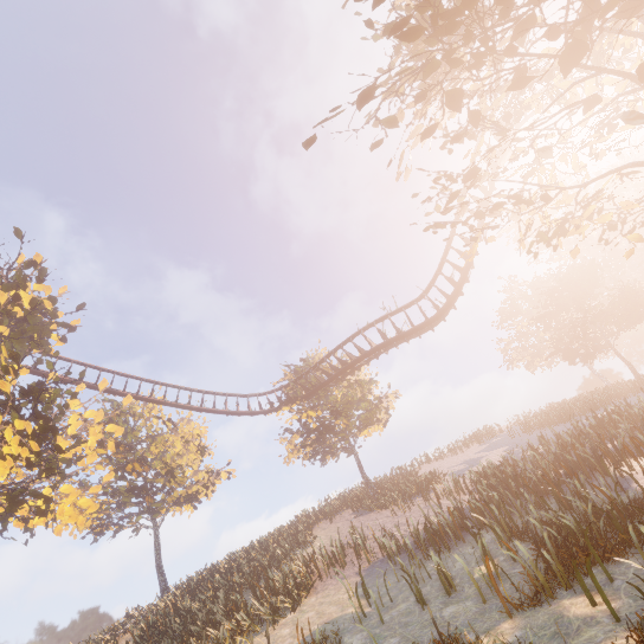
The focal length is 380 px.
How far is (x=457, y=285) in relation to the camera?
20.6 metres

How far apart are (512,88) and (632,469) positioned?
11.0 meters

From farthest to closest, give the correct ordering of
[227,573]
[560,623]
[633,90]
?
[227,573]
[633,90]
[560,623]

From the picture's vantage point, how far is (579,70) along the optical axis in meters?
11.5

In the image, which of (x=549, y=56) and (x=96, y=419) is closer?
(x=549, y=56)

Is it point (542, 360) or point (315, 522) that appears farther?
point (542, 360)

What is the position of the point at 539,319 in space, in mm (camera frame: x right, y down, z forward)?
(21193, -166, 36712)

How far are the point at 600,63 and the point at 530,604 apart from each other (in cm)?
1366

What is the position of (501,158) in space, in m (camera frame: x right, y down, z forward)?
(3.73, -3.37, 8.01)

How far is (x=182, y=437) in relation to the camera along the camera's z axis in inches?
1032

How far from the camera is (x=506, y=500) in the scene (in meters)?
12.2

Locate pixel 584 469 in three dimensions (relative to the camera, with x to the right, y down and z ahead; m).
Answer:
(8.19, 4.63, 11.50)

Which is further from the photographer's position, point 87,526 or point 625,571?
point 87,526

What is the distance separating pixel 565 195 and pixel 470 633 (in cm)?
1289

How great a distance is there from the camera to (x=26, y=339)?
1873cm

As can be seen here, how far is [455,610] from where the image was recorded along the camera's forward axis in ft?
24.7

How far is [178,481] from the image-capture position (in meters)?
23.6

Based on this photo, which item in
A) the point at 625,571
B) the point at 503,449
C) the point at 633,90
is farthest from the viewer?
the point at 503,449

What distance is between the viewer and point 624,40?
34.8ft

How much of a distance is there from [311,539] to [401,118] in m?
23.0

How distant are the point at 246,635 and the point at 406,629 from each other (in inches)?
289

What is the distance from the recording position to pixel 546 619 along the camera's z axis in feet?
19.0

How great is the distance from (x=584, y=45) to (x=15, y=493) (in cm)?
2005
